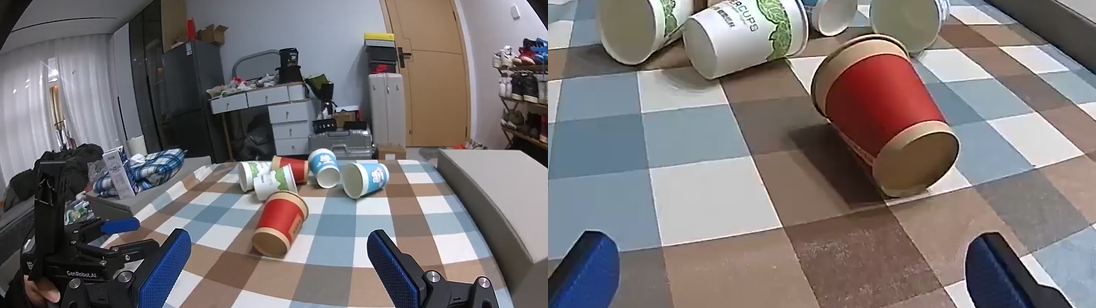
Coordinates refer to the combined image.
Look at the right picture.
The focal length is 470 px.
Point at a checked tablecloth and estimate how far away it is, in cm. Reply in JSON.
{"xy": [716, 278], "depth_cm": 20.9}
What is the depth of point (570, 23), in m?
0.437
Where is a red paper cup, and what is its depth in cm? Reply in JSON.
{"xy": [880, 114], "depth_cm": 25.6}
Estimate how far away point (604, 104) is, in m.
0.323
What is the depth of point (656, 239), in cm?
22.5
